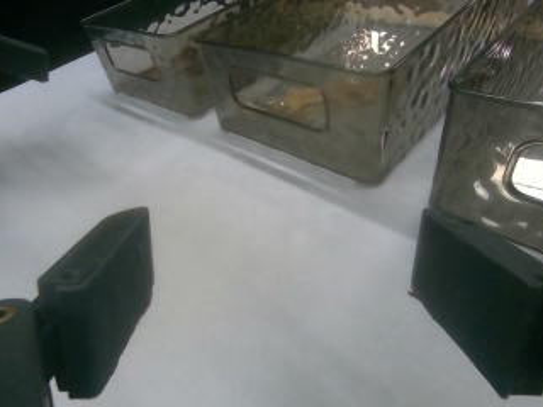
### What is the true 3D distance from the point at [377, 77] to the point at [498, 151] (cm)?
6.5 centimeters

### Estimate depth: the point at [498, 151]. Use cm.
17.1 centimeters

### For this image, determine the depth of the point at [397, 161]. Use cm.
24.8 centimeters

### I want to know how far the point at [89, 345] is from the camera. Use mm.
63 millimeters

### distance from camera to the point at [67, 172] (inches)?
11.9 inches

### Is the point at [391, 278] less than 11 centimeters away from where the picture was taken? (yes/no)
no

